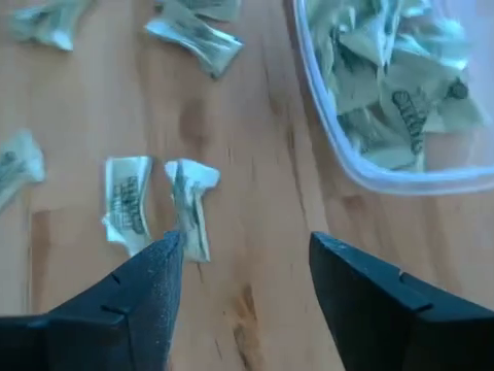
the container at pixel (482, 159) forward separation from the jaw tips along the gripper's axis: 6.6 centimeters
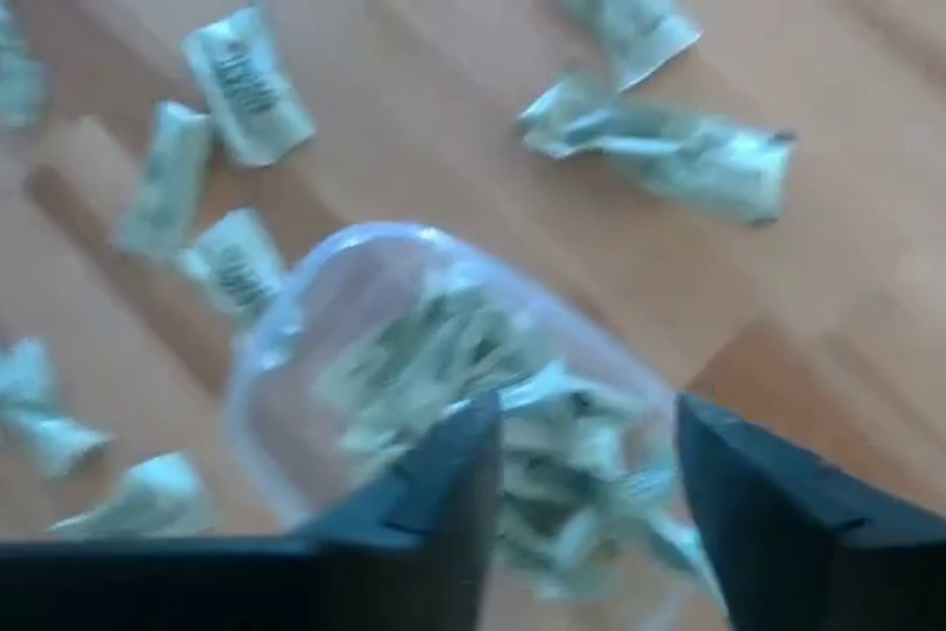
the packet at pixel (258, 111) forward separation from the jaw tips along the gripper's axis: 13.6 centimeters
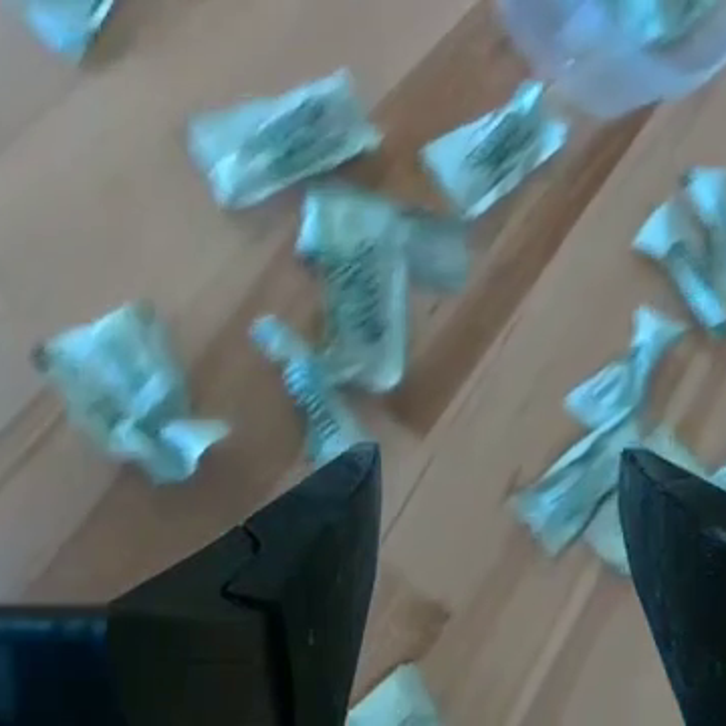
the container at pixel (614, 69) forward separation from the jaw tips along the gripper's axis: 21.9 centimeters
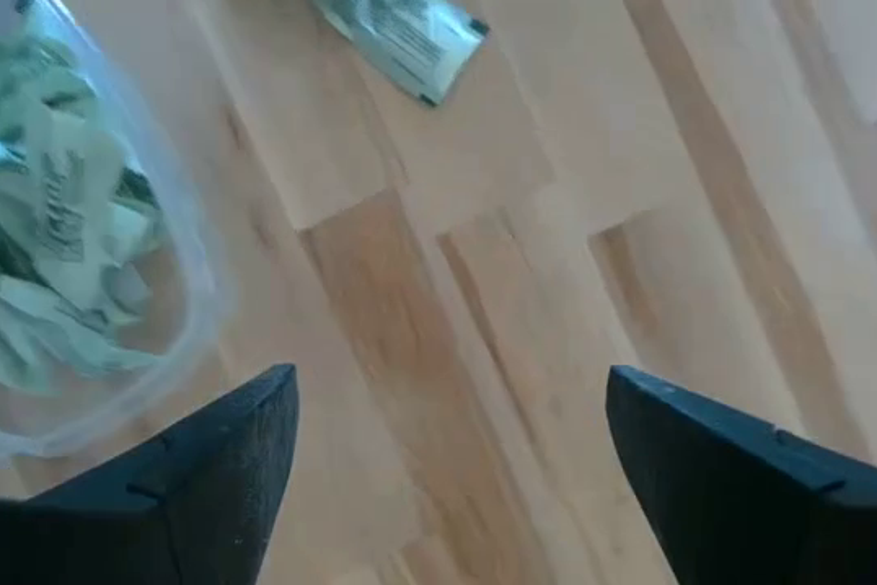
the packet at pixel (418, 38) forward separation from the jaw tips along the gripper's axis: 9.9 centimeters
